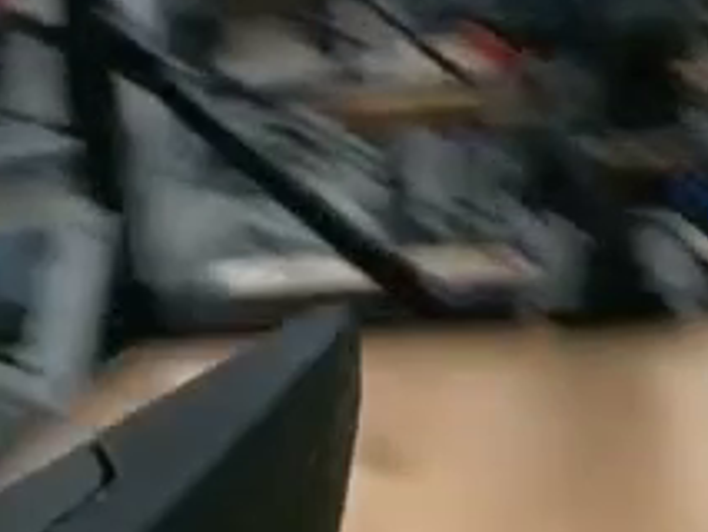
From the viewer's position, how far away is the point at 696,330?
734 millimetres

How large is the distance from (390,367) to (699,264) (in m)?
0.239

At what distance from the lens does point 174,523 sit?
0.070m

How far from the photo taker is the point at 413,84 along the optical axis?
2.149m

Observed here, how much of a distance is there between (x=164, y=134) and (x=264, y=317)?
6.16 inches

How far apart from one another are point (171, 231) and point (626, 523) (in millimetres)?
463

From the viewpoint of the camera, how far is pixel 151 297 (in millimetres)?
837

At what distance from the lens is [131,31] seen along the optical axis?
77.8cm

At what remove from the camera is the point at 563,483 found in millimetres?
555

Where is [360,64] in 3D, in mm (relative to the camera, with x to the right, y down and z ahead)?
(20, -437, 2344)

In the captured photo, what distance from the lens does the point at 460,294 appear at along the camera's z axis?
789 mm

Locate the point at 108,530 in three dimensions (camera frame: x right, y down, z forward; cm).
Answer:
(-1.4, 1.5, 6.8)

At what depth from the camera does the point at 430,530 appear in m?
0.533

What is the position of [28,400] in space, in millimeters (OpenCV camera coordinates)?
(-204, 84, 754)

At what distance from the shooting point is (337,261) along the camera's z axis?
909mm

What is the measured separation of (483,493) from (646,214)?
10.70 inches
